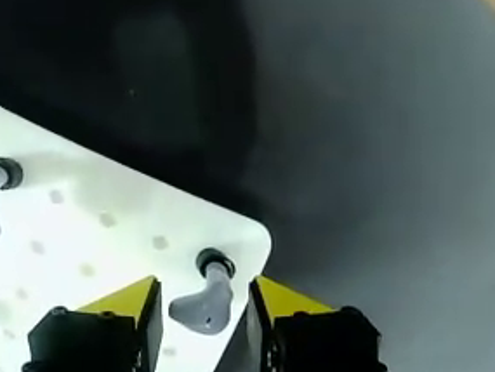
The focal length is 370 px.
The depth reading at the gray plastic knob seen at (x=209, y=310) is 10 centimeters.
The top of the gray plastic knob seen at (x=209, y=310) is 4 centimeters above the table.
